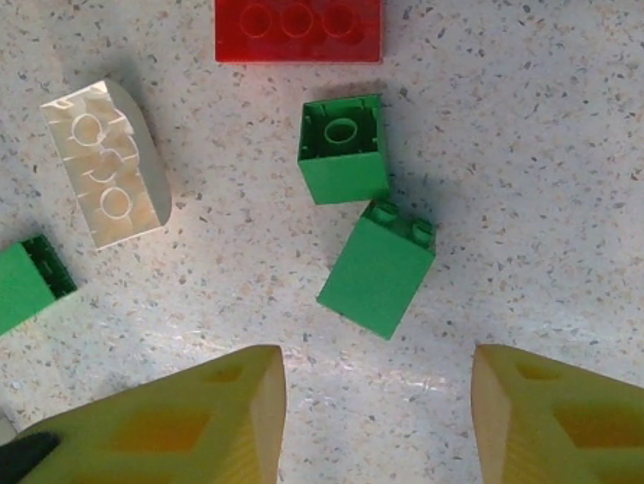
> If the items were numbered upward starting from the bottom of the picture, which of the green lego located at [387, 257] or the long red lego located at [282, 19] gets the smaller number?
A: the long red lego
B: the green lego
B
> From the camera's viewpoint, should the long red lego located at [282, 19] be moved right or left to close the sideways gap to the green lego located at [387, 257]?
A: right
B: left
A
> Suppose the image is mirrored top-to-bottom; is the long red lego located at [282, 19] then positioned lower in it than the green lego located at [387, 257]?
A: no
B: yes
B
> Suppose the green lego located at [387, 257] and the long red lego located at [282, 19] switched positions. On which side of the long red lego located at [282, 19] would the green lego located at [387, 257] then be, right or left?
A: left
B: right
A
